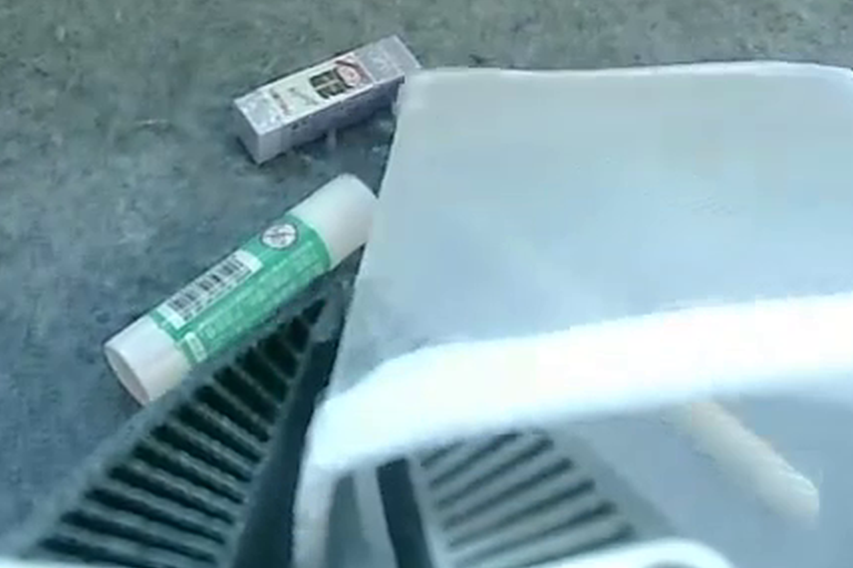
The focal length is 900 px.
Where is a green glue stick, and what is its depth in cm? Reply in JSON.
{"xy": [246, 285], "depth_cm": 23.0}
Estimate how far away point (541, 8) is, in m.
0.335
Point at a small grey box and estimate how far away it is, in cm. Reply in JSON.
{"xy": [327, 96], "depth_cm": 27.2}
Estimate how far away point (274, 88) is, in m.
0.270
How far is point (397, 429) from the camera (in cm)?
9.9
